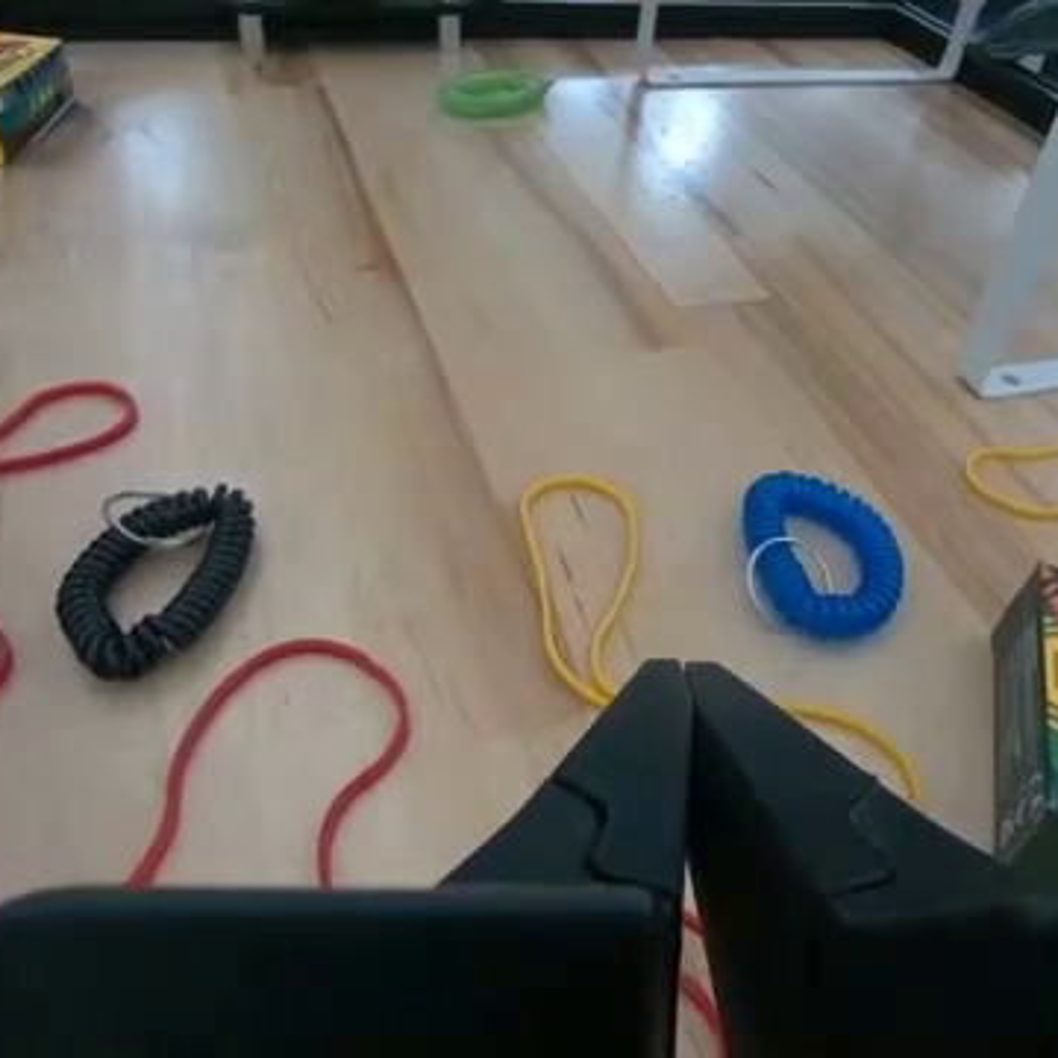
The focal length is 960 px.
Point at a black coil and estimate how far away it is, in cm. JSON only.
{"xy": [121, 656], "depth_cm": 20.7}
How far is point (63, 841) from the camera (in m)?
0.182
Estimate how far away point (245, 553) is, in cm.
23.5
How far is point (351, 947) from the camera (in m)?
0.034
